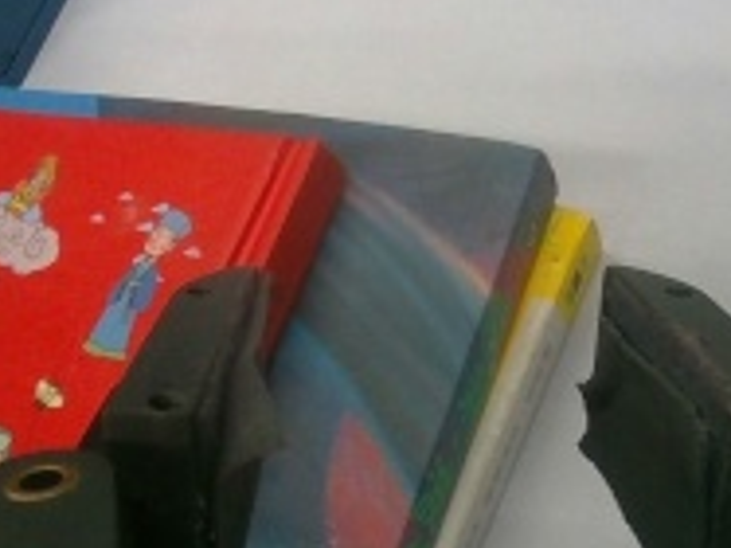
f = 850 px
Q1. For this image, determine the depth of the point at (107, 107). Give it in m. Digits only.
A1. 0.211

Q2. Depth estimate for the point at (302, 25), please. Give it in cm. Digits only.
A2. 25.2

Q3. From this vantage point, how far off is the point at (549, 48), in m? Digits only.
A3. 0.213

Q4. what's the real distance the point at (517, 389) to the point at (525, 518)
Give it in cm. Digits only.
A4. 2.5

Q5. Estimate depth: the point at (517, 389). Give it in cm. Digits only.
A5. 16.0

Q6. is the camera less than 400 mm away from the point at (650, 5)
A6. Yes.

